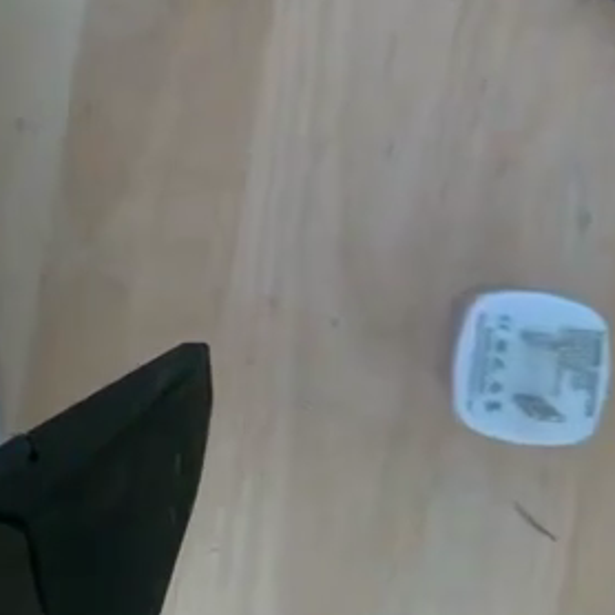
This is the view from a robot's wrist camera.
The small white square plug measures 3.0 cm across.
